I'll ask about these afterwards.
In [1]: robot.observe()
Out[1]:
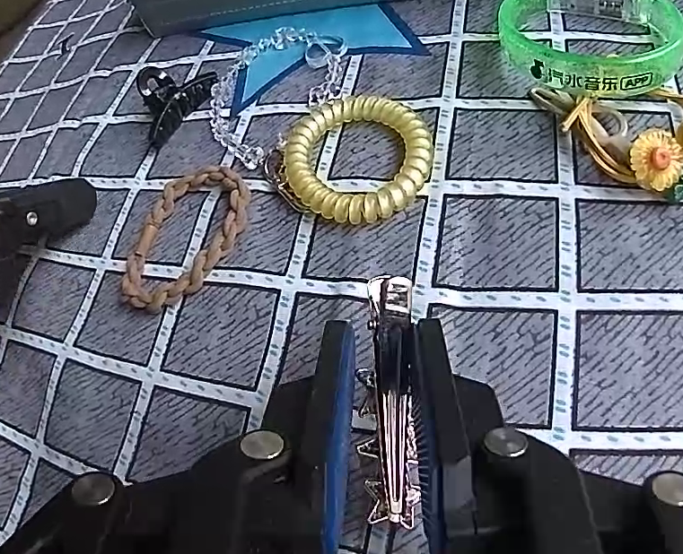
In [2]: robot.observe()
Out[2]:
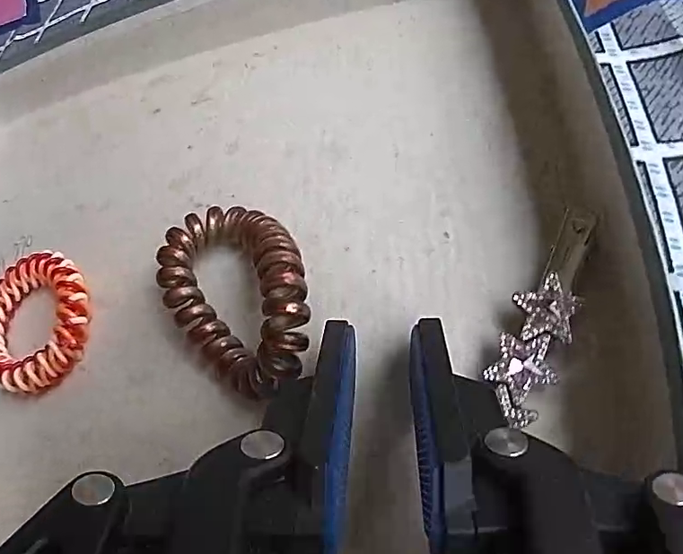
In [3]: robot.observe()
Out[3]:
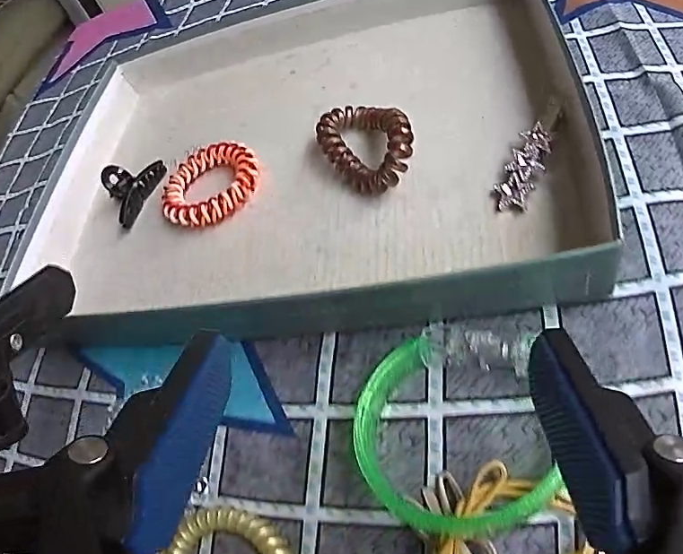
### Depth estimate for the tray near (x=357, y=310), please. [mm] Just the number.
198

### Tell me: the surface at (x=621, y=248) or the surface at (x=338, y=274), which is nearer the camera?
surface at (x=621, y=248)

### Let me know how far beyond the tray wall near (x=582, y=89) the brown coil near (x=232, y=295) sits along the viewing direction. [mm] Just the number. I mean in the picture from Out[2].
35

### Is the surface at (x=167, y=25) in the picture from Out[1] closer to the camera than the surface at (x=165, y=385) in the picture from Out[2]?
No

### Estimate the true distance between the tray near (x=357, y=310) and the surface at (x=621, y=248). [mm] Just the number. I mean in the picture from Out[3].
93

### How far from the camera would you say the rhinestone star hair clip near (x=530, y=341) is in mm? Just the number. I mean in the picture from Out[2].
120

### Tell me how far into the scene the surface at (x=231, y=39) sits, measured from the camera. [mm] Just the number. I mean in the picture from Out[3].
335

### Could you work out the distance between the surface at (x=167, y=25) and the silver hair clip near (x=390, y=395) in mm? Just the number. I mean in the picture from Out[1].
247

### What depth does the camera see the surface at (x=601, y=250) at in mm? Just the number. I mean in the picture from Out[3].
159

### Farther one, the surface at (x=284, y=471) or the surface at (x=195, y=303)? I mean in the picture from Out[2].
surface at (x=195, y=303)

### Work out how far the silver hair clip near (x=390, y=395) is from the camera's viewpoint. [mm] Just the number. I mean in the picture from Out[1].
124

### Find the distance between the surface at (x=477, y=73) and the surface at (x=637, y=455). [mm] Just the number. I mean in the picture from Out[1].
150

